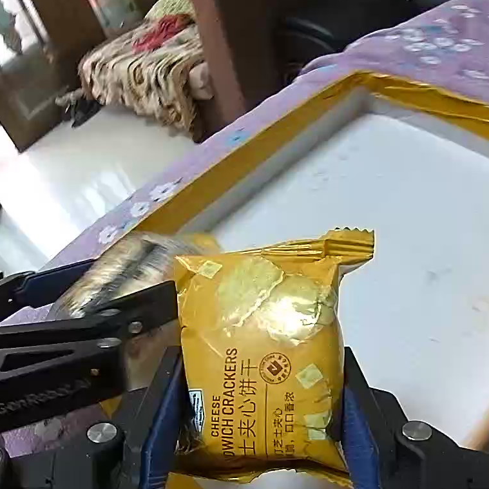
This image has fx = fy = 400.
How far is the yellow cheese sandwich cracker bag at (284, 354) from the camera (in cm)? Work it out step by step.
Physical size ≈ 4.0 cm
Edge pixels: (182, 356), (344, 354)
Size in pixels = √((344 − 182)² + (356 − 354)²) = 162 px
Distance = focal length × physical size / size in pixels = 400 × 4.0 / 162 = 9.9 cm
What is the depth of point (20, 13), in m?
2.09
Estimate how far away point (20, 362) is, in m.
0.11
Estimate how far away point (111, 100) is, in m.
2.22
